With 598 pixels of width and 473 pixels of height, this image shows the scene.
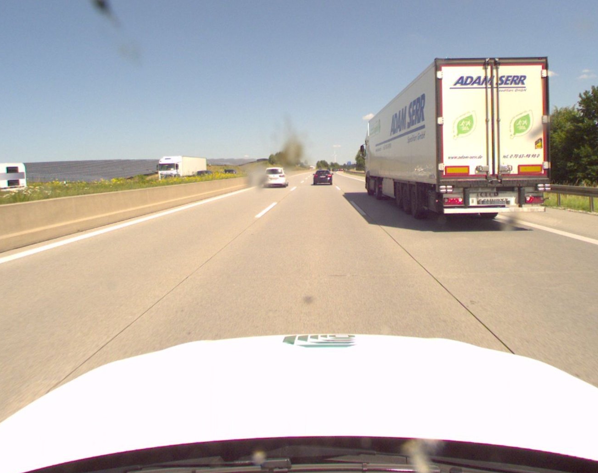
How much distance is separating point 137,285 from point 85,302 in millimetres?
773

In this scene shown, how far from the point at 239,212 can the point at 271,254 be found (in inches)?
328

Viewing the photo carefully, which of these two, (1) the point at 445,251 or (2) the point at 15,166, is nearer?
(1) the point at 445,251

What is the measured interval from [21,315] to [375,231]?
24.7 ft

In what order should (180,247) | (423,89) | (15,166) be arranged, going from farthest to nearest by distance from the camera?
(15,166) > (423,89) > (180,247)

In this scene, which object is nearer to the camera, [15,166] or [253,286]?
[253,286]

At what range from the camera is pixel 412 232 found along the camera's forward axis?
10.3m

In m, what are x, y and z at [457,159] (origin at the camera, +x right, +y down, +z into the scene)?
(3.31, -1.59, 9.02)

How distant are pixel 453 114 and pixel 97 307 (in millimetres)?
7303

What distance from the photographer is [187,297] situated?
5608mm

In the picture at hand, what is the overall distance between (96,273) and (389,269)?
441 cm

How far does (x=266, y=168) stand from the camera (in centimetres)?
3389

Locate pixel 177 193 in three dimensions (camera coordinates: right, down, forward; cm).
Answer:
(-540, -195, 1984)

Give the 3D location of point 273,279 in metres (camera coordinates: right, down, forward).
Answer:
(-0.35, 0.55, 6.32)

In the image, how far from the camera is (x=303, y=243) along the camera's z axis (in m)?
9.10

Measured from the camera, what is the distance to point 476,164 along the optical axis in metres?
9.01

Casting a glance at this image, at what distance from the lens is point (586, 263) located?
6856mm

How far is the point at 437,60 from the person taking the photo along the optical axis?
9.52 meters

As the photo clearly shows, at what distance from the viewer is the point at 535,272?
6.25 meters

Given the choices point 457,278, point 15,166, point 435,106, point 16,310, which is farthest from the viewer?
point 15,166

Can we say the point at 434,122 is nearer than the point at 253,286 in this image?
No

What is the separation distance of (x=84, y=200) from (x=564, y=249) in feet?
37.6

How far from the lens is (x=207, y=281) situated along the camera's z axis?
6277 mm
